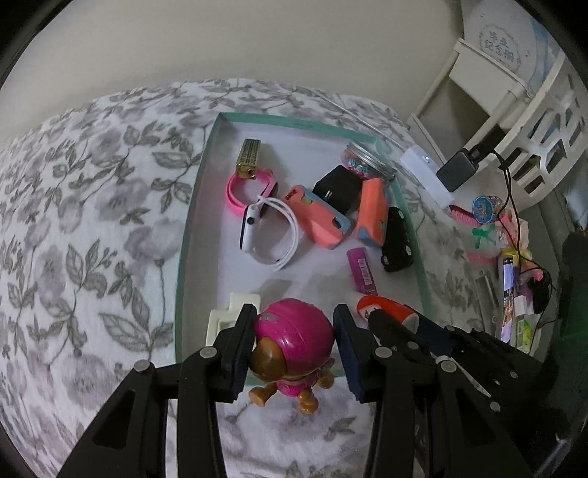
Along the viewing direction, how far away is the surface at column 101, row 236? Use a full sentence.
The surface at column 101, row 236 sits 17.5 centimetres from the camera.
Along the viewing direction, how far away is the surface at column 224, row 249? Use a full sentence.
The surface at column 224, row 249 sits 20.0 centimetres from the camera.
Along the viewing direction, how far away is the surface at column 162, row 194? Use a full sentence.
The surface at column 162, row 194 sits 21.1 centimetres from the camera.
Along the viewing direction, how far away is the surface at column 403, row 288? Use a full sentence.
The surface at column 403, row 288 sits 22.7 centimetres from the camera.
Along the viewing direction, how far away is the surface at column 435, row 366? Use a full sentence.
The surface at column 435, row 366 sits 6.7 centimetres from the camera.
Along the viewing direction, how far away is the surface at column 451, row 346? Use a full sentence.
The surface at column 451, row 346 sits 11.2 centimetres from the camera.
